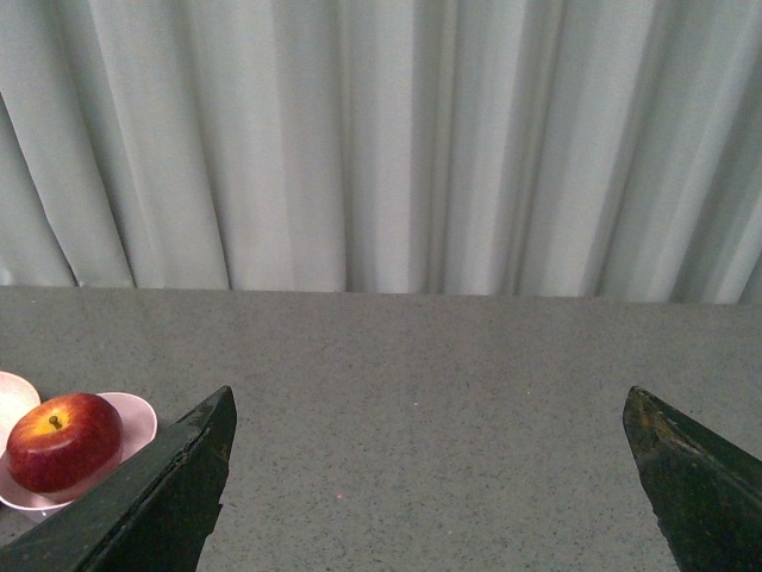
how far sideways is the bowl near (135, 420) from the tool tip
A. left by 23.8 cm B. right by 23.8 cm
A.

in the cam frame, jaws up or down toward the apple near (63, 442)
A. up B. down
B.

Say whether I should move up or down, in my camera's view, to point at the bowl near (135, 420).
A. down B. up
A.

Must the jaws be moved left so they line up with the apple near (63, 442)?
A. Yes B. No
A.

